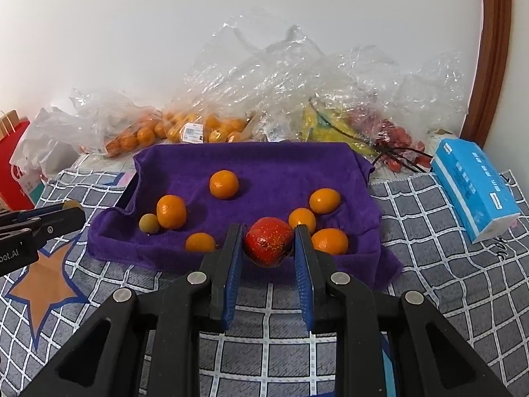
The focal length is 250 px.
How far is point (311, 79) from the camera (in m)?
0.384
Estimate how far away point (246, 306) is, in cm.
22.1
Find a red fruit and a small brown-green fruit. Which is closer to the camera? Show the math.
Red fruit: pixel (268, 245), depth ≈ 10.7 cm
Small brown-green fruit: pixel (149, 222), depth ≈ 28.2 cm
Depths: 10.7 < 28.2
Closer: red fruit
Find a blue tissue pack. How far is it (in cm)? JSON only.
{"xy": [476, 188], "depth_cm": 23.3}
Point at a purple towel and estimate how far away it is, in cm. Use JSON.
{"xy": [275, 169], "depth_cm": 38.1}
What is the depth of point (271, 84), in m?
0.421
